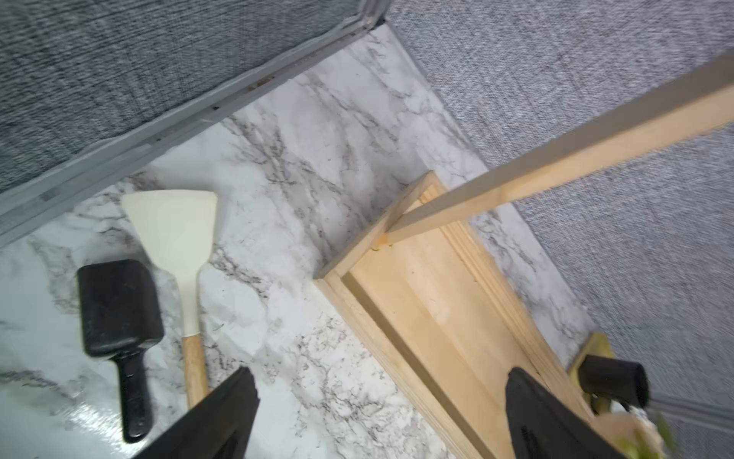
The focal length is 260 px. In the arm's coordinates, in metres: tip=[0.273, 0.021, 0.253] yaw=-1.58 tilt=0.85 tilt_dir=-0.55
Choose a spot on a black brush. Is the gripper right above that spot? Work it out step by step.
Black brush: at (115, 306)
Spot straight below the gripper: (271, 323)
Error right in the image: about -0.130 m
Error up in the image: about 0.021 m
Image right, in the arm's axes = (cos(yaw), sin(yaw)) = (cos(-1.58), sin(-1.58)) = (-0.009, -1.000)
Image up, in the arm's axes = (-sin(yaw), cos(yaw)) = (1.000, -0.009)
Move = error right * image right + error up * image up = -0.130 * (-0.009, -1.000) + 0.021 * (1.000, -0.009) = (0.022, 0.130) m
Goal = tip + move = (0.273, 0.021) + (0.022, 0.130) = (0.295, 0.151) m
Distance to move = sqrt(0.022^2 + 0.130^2) = 0.132 m
Lined up (within 0.02 m)? 0.132 >= 0.02, so no
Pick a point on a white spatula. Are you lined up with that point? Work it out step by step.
White spatula: at (174, 230)
Spot straight below the gripper: (271, 323)
Error right in the image: about -0.099 m
Error up in the image: about 0.087 m
Image right, in the arm's axes = (cos(yaw), sin(yaw)) = (cos(-1.58), sin(-1.58)) = (-0.009, -1.000)
Image up, in the arm's axes = (-sin(yaw), cos(yaw)) = (1.000, -0.009)
Move = error right * image right + error up * image up = -0.099 * (-0.009, -1.000) + 0.087 * (1.000, -0.009) = (0.088, 0.098) m
Goal = tip + move = (0.273, 0.021) + (0.088, 0.098) = (0.361, 0.119) m
Distance to move = sqrt(0.088^2 + 0.098^2) = 0.132 m
Lined up (within 0.02 m)? 0.132 >= 0.02, so no
